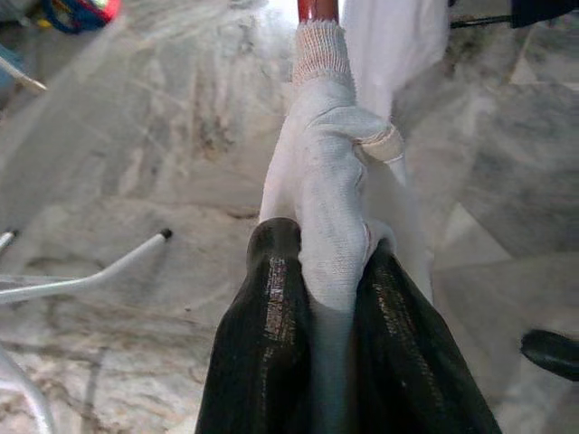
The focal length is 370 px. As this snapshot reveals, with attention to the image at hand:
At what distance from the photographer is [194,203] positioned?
98.4cm

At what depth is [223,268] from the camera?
87.1cm

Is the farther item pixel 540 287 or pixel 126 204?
pixel 126 204

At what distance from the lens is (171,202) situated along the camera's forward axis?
1005 millimetres

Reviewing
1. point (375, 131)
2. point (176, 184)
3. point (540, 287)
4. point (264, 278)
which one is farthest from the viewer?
point (176, 184)

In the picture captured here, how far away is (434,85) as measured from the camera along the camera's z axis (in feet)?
3.419

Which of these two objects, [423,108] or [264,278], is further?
[423,108]

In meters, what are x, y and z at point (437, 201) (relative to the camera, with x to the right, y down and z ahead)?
(0.337, -0.029, 0.869)

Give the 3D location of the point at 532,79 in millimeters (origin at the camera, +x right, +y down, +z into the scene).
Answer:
(627, -355, 970)

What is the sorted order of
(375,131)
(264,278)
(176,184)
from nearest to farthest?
(264,278) < (375,131) < (176,184)

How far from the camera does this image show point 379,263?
0.225 feet

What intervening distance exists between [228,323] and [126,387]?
88.6 cm

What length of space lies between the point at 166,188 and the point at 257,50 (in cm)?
60.3

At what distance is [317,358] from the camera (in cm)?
6.4

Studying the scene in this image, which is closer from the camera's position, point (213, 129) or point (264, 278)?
point (264, 278)

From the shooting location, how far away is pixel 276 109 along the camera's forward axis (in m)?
1.104

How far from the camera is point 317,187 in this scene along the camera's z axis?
74mm

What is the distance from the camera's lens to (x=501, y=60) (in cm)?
102.7

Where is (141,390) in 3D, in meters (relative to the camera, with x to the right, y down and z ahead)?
(-0.329, 0.379, 0.781)

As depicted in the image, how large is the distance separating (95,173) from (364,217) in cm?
123.8

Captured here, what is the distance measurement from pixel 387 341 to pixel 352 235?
19mm

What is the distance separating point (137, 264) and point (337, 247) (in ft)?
3.155

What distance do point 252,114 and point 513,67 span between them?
0.739 m
